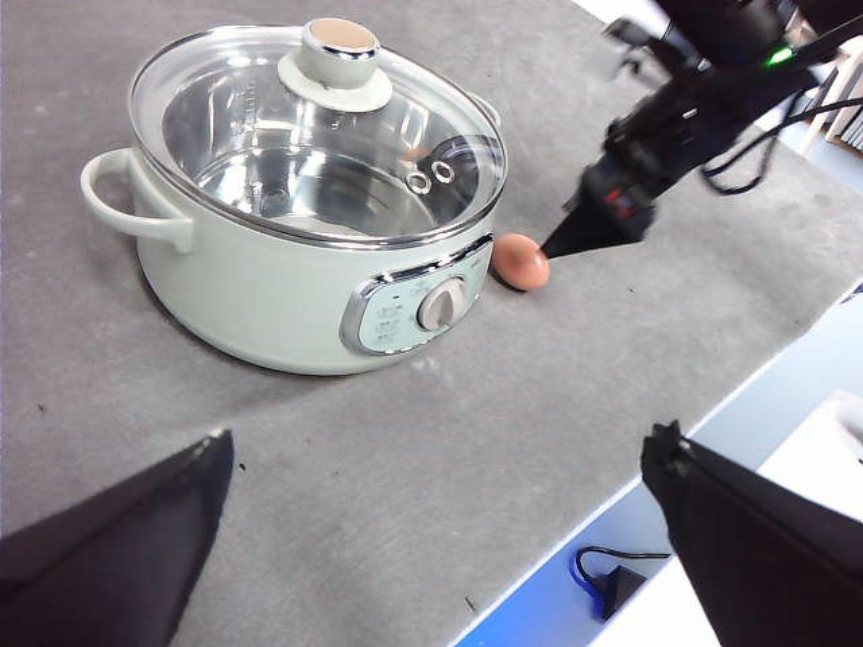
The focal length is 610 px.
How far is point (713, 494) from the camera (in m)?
0.106
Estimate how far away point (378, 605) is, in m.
0.346
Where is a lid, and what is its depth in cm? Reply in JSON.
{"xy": [348, 165], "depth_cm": 48.0}
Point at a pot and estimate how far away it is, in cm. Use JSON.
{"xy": [316, 178], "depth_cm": 49.6}
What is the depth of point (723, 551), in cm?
10.4
